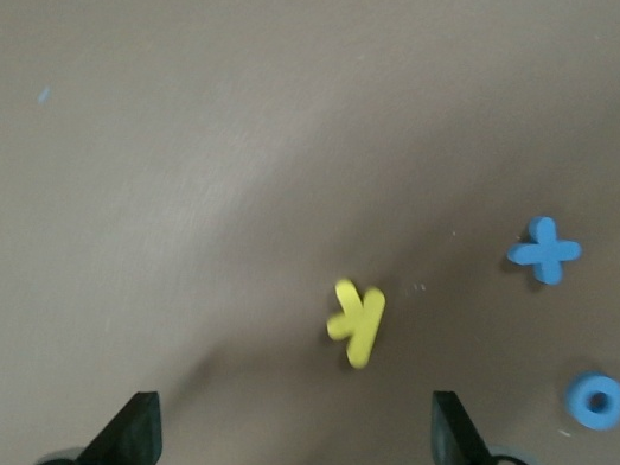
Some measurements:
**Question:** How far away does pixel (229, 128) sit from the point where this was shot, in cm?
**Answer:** 19.7 cm.

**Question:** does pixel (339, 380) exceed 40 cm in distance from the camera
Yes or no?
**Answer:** No.

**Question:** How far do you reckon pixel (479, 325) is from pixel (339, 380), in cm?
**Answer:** 6.8 cm.

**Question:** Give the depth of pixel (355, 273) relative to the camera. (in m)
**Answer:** 0.203 m.

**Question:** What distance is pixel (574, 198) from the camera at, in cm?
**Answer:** 20.3 cm.

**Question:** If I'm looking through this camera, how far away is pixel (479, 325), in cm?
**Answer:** 20.6 cm.

